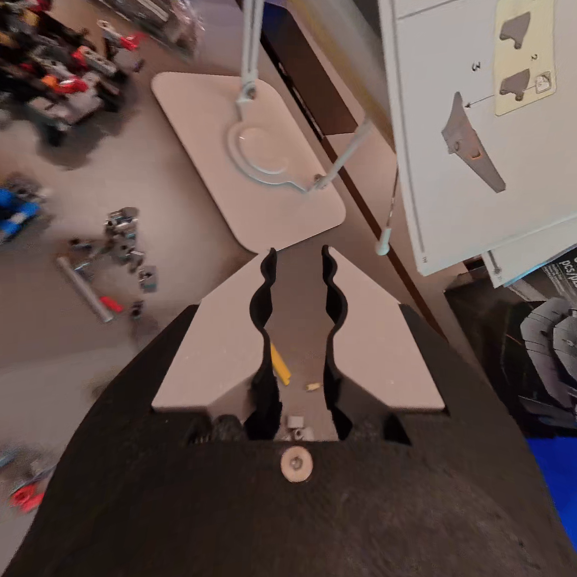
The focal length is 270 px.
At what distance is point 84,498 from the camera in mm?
52

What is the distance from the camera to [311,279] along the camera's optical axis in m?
0.302

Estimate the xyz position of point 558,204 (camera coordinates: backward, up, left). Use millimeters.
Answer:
(-167, 55, -177)

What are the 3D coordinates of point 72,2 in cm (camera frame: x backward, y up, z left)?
(-26.4, 28.3, 21.2)

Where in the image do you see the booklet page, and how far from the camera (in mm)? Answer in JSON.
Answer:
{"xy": [501, 93], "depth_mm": 146}

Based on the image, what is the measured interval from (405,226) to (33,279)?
0.435m

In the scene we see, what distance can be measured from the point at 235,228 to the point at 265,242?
0.033 meters

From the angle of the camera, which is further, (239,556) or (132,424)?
(132,424)

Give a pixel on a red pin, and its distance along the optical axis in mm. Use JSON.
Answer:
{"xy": [111, 303], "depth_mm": 203}

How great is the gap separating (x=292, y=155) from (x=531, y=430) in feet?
1.619

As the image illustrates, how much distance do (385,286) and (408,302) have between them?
45 mm

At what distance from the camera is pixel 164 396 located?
0.067 meters

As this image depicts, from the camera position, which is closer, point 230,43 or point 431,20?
point 431,20

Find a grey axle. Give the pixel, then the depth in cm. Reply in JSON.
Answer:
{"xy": [81, 289], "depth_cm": 19.8}

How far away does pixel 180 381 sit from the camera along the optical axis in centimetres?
7.0

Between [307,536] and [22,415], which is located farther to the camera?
[22,415]

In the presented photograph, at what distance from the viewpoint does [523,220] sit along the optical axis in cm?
17.0

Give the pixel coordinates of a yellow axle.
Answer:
(279,363)

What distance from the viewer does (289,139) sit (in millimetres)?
345

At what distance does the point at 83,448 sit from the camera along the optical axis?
58 millimetres

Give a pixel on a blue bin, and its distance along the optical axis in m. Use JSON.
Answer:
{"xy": [565, 478], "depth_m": 0.280}

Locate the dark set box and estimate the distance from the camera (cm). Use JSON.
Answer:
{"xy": [572, 338], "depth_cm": 30.4}

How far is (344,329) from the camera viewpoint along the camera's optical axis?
8.4 centimetres
